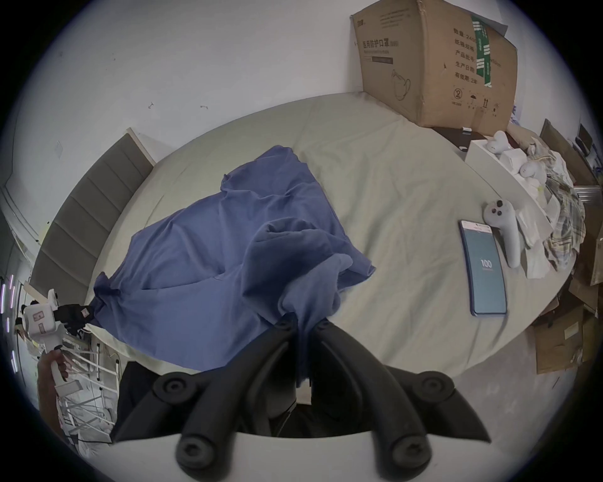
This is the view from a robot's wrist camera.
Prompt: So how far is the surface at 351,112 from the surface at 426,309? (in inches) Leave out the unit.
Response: 25.9

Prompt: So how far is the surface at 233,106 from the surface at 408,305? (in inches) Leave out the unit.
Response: 46.3

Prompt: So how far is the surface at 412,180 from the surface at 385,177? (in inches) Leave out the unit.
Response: 2.2

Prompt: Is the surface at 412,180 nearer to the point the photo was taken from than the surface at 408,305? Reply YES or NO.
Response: NO.

